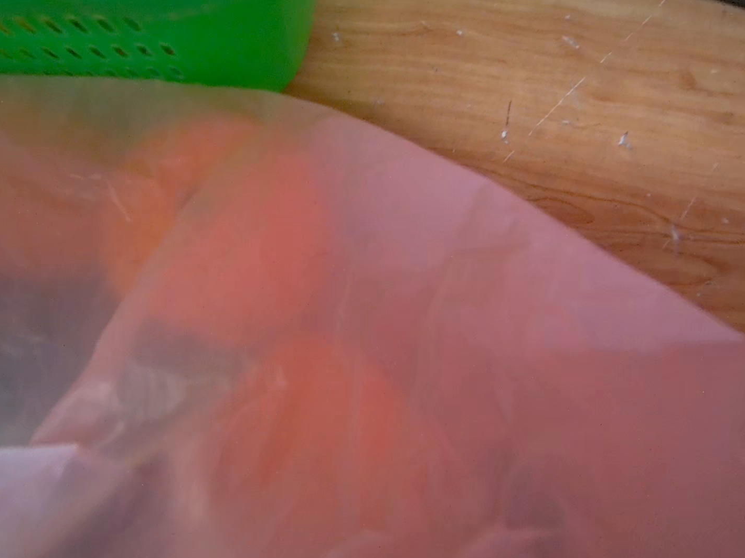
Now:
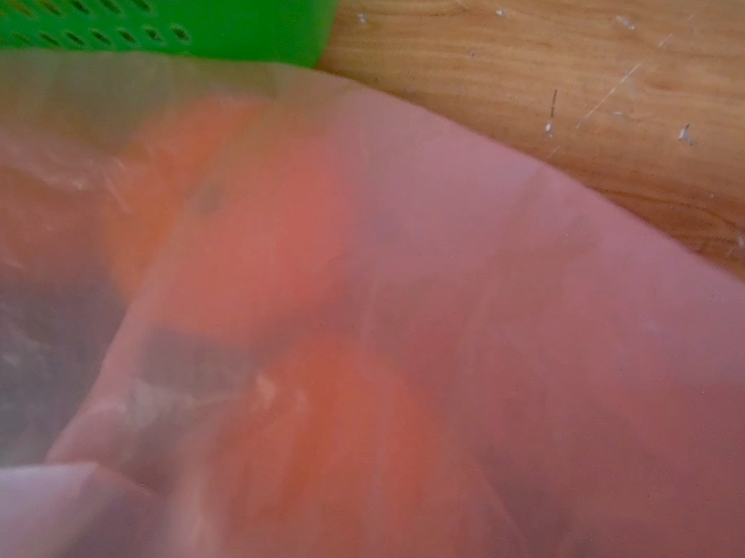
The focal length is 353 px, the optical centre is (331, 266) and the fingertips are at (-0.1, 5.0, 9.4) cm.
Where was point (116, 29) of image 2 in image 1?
[111, 45]
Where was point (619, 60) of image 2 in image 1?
[566, 75]
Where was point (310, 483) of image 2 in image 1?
[290, 454]
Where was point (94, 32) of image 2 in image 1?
[91, 48]
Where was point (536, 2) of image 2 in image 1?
[492, 24]
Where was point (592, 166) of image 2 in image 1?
[543, 169]
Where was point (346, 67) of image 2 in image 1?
[322, 81]
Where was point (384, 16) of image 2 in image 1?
[356, 35]
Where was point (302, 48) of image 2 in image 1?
[280, 67]
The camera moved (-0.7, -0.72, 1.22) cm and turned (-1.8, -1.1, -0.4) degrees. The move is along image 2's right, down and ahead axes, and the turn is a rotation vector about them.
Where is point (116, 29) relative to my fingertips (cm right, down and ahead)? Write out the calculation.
In image 1: (111, 45)
Lens distortion: small
With the camera's turn undone = (111, 45) rotated by (1.8, 1.1, 0.4) degrees = (118, 30)
Shift in x = 118 - 116 = 2 px, too small to triangulate
Depth by eye ≈ 10.6 cm
Right of the camera ≈ -6.5 cm
Down from the camera ≈ -6.7 cm
From the fingertips = (right, down, depth) - fingertips = (-6.5, -6.7, 10.6) - (-0.1, 5.0, 9.4) = (-6.4, -11.7, 1.2) cm
Would the fingertips close on that exact spot? no
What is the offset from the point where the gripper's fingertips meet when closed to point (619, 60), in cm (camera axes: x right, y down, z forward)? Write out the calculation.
In image 1: (566, 75)
Lens distortion: small
With the camera's turn undone = (566, 75) rotated by (1.8, 1.1, 0.4) degrees = (582, 59)
Shift in x = 582 - 619 = -37 px
Pixels from centre = 582 - 331 = 251 px
Depth = (focal length × move right - pixels from centre × move ahead) / shift = (353 × (-0.7) - 251 × 1.22) / (-37) = (-247.1 - 306.22) / (-37) = -553.32 / (-37) = 15.0 cm
Right of the camera ≈ 12.3 cm
Down from the camera ≈ -8.3 cm
From the fingertips = (right, down, depth) - fingertips = (12.3, -8.3, 15.0) - (-0.1, 5.0, 9.4) = (12.4, -13.3, 5.6) cm
Would the fingertips close on that exact spot? no
